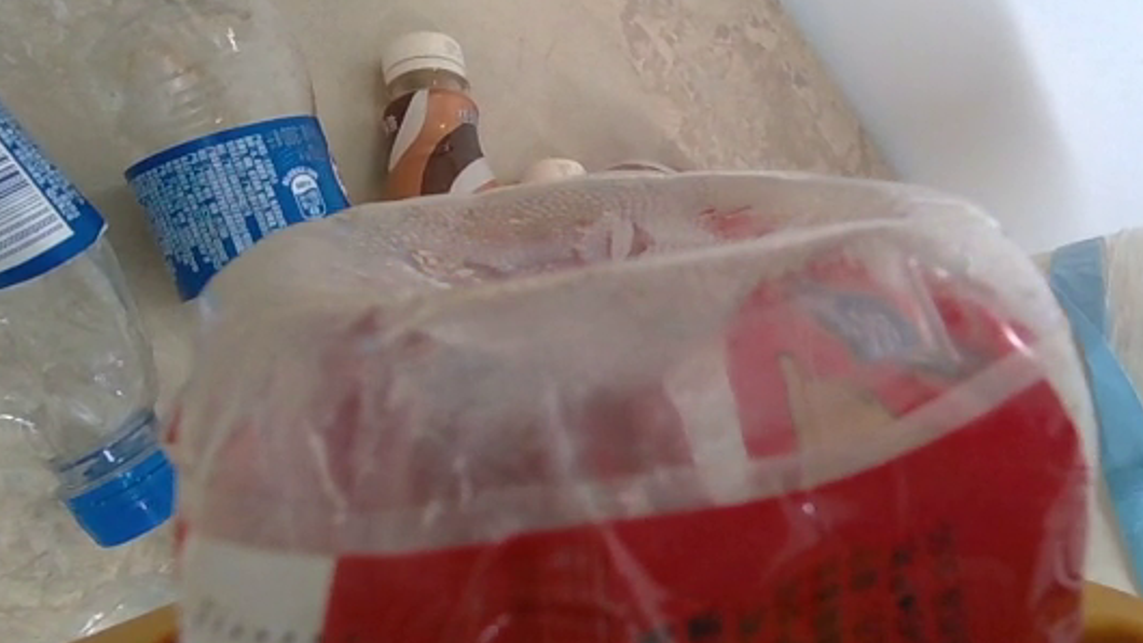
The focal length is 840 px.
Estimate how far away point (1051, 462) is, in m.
0.06
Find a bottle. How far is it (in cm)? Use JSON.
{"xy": [57, 361], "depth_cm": 21.3}
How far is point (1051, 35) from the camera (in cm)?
65.8
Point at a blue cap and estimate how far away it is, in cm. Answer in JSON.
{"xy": [128, 501], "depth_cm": 21.5}
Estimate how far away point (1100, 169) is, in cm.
76.1
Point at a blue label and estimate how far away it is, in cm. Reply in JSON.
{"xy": [214, 193], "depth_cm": 23.2}
